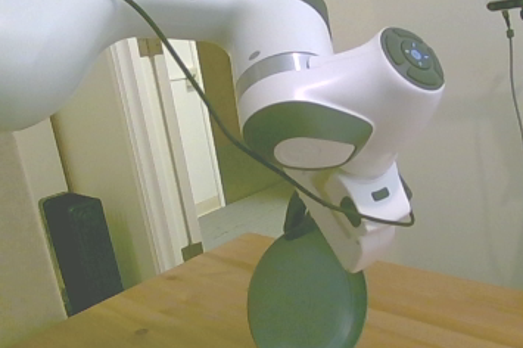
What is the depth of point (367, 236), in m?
0.589
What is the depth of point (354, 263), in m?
0.617
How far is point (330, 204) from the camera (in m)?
0.632
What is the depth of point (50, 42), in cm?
37.5
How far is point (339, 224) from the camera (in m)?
0.625
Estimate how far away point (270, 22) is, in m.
0.495
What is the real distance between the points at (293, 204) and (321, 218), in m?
0.067
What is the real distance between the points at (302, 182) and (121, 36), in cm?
26.0
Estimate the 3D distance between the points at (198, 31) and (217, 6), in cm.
3.1
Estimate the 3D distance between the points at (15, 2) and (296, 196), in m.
0.389
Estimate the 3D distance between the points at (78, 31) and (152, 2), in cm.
8.6
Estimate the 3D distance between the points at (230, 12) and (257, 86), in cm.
8.6
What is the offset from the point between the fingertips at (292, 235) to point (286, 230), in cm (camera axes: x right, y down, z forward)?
-0.6, -0.7, -1.5
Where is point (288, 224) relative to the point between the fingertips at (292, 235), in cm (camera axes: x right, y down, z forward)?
-0.4, -1.6, -2.3
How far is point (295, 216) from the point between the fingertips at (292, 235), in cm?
5.3
